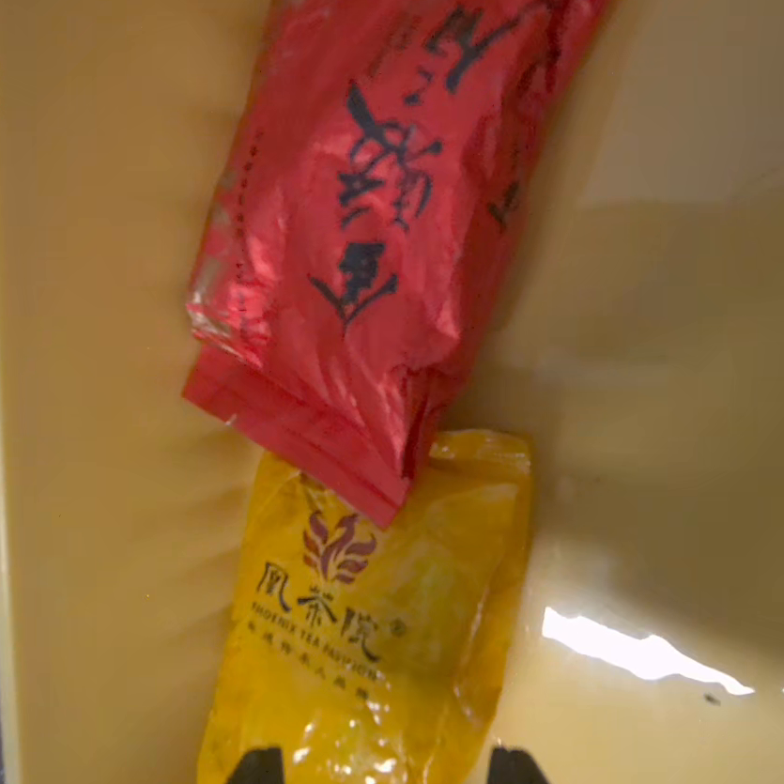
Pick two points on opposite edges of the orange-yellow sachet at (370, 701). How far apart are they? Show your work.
True size ≈ 5.6 cm
Edge pixels: (219, 671), (489, 725)
Size in the image = √((489 − 219)² + (725 − 671)²) = 275 px
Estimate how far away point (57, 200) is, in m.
0.10
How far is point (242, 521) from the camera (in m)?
0.16
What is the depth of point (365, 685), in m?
0.11
